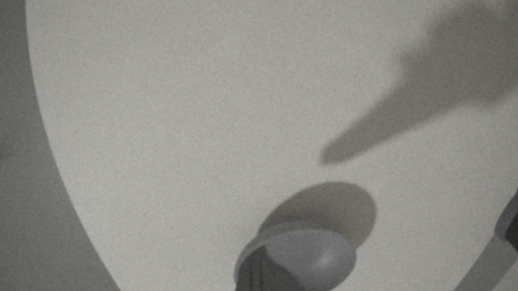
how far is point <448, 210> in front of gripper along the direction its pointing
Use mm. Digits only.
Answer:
68
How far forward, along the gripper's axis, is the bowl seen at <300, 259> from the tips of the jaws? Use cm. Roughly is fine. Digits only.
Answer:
6
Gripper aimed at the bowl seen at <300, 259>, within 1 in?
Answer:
No
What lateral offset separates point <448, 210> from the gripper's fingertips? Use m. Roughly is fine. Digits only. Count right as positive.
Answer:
+0.20
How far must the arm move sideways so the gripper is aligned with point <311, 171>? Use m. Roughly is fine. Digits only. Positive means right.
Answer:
+0.04
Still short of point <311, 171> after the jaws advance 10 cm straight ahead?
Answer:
No
